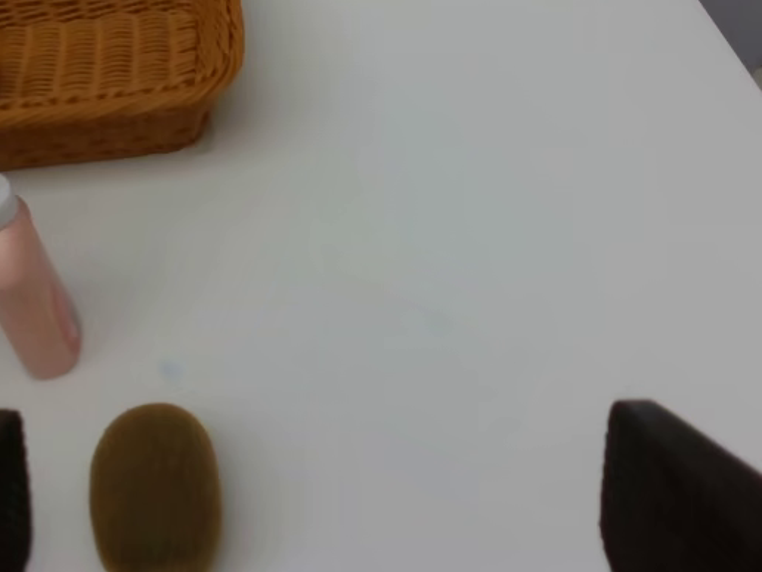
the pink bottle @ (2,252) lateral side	left
